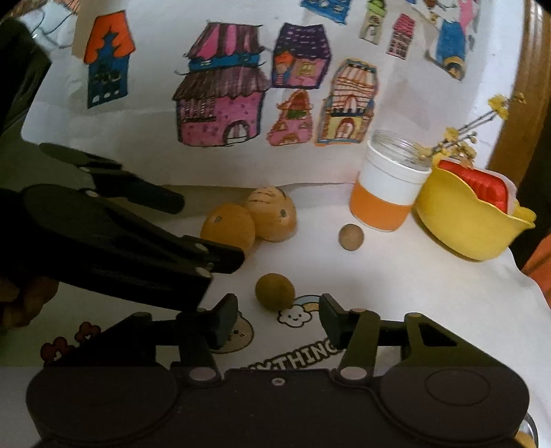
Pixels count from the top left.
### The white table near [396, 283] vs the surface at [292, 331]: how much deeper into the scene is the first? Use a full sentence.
The camera's distance to the white table near [396, 283] is greater than its distance to the surface at [292, 331] by 6.0 cm.

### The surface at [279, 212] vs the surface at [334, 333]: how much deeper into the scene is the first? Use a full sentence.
The camera's distance to the surface at [279, 212] is greater than its distance to the surface at [334, 333] by 12.1 cm.

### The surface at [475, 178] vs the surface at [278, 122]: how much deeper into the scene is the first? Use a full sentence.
The camera's distance to the surface at [475, 178] is greater than its distance to the surface at [278, 122] by 4.2 cm.

